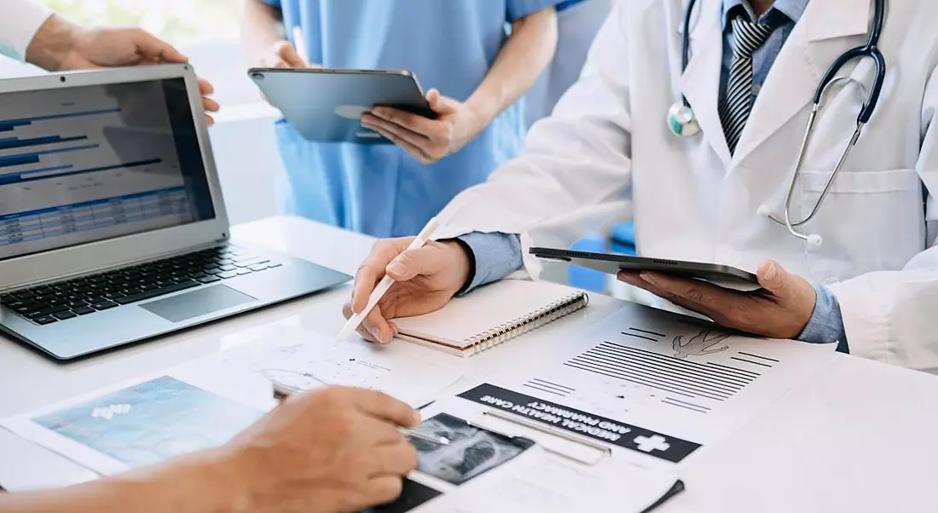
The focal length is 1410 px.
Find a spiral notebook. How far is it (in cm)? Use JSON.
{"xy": [491, 315], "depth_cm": 126.4}
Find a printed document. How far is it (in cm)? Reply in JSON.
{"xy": [658, 381], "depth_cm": 112.1}
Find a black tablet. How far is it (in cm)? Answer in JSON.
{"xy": [654, 264], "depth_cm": 115.1}
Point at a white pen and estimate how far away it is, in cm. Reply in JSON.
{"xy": [385, 282], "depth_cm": 123.3}
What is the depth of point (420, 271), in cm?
126.1
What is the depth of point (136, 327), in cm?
125.3
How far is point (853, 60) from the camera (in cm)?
133.7
